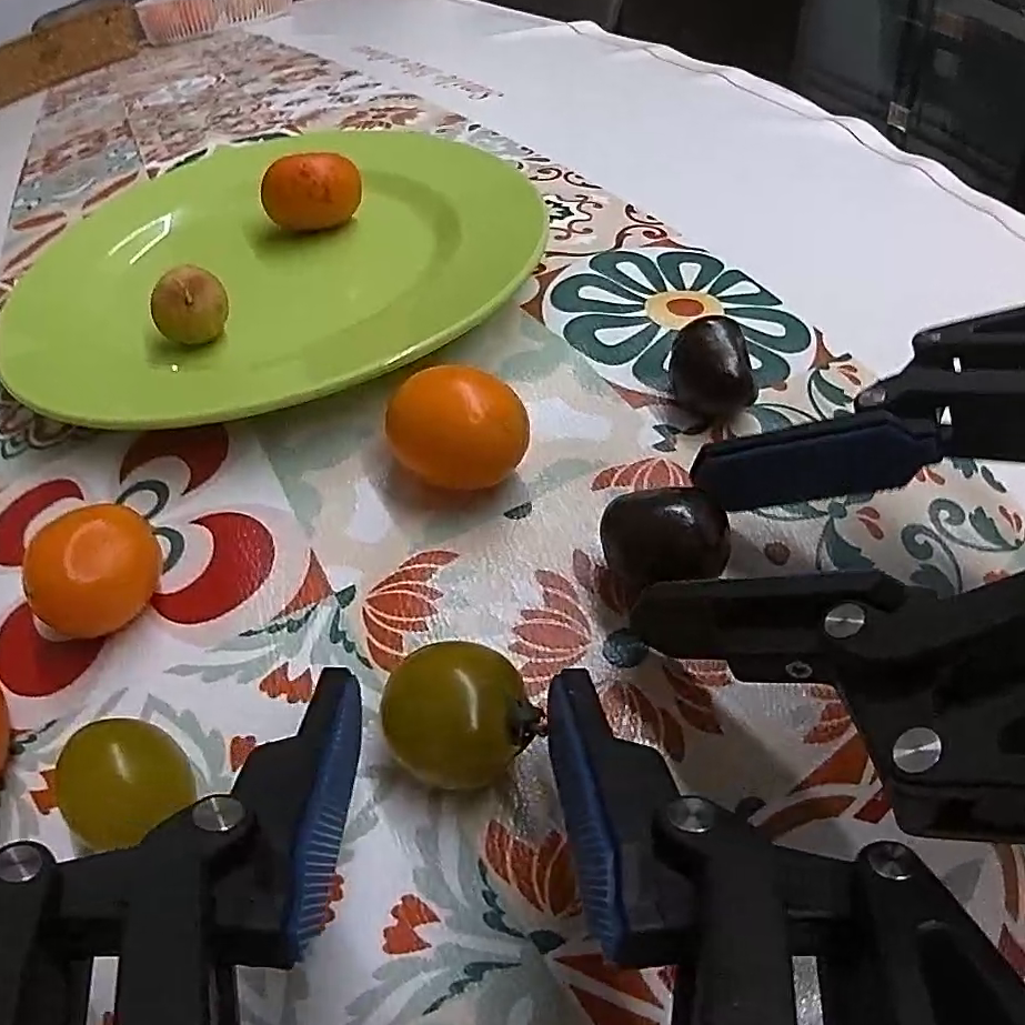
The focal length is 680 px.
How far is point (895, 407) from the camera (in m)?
0.122
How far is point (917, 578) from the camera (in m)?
0.149
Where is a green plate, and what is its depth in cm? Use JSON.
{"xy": [445, 238], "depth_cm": 24.5}
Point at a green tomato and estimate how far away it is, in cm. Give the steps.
Location: (458, 719)
Opposite edges: (404, 661), (509, 766)
Apparent span = sqrt((509 - 404)^2 + (766 - 661)^2) = 148 px
Actual span ≈ 2.7 cm
Depth = focal length * actual span / apparent span = 680 * 2.7 / 148 = 12.4 cm
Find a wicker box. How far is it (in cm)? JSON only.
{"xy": [100, 37], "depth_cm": 71.1}
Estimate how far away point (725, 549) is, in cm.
13.9
